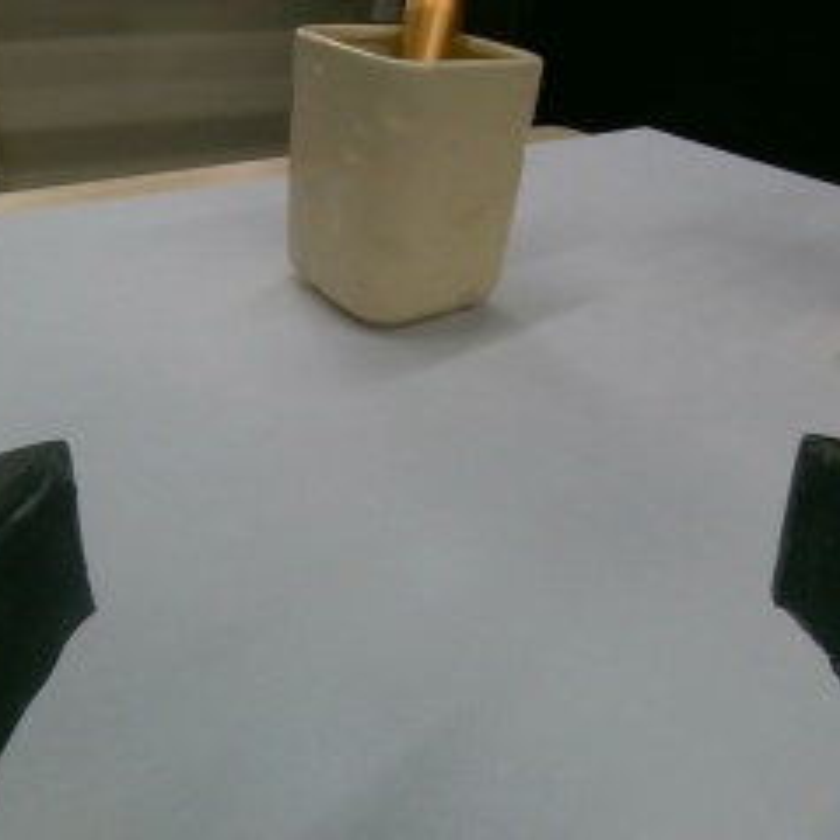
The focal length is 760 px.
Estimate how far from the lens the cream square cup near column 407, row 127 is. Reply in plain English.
It's 277 mm away.
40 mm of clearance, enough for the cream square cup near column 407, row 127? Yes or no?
No.
